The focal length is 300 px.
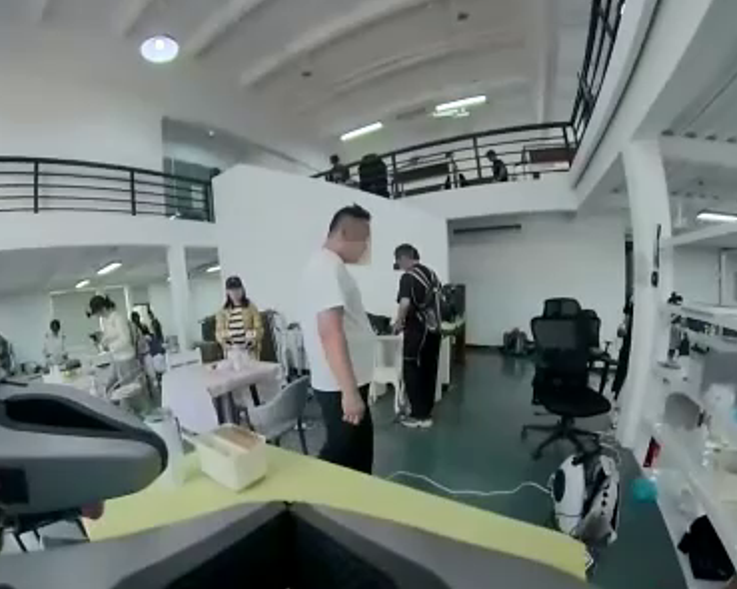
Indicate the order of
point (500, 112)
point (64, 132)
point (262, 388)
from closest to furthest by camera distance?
point (262, 388), point (64, 132), point (500, 112)

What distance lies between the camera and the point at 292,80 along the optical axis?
660.6 centimetres

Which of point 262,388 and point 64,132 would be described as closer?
point 262,388

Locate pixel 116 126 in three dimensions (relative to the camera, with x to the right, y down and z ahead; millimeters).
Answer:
(-4066, -3181, 3897)

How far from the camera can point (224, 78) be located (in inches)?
230.10

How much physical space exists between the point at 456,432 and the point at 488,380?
181.8 centimetres

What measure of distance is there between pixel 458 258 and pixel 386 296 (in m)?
2.802

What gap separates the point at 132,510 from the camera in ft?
1.712

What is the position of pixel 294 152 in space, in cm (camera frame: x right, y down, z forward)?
(-184.5, -390.2, 790.0)

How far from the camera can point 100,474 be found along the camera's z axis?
0.286 ft

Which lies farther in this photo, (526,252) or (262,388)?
(526,252)

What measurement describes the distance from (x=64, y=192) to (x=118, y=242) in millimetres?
1233

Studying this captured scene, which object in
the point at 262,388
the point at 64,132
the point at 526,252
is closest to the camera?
the point at 262,388

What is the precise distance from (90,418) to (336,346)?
1106 millimetres

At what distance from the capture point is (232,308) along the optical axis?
111.56 inches

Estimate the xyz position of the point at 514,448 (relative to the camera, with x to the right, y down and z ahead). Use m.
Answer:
(1.307, 1.244, 2.346)

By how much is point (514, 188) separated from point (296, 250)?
3503 mm

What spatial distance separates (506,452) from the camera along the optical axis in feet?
7.513

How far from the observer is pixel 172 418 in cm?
70.2

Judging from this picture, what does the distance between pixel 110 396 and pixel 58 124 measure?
14.829ft

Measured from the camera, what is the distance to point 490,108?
25.086 feet

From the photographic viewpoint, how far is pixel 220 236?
209.24 inches

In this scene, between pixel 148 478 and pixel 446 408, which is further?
pixel 446 408
